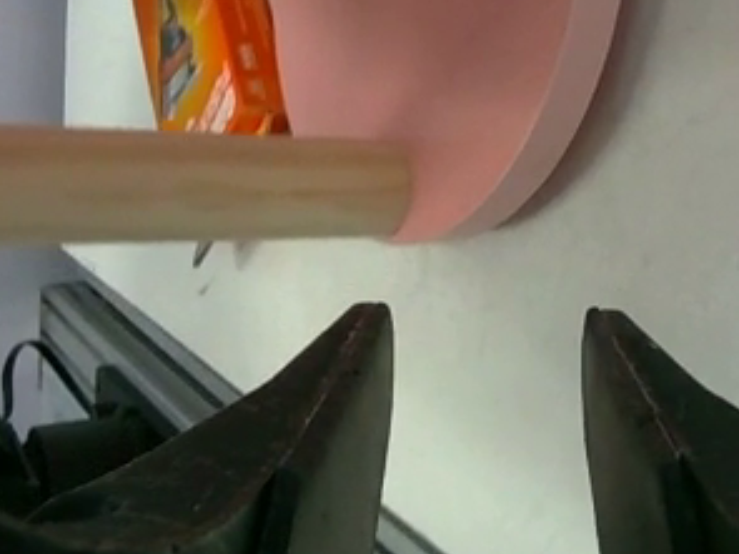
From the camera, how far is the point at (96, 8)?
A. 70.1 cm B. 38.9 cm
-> A
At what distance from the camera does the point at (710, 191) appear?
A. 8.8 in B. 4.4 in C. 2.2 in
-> A
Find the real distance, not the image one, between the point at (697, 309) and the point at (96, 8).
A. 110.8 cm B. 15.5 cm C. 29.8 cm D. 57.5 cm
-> D
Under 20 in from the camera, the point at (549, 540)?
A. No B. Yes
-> B
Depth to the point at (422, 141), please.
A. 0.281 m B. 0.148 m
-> A
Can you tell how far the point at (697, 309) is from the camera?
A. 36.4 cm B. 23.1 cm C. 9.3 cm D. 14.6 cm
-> B
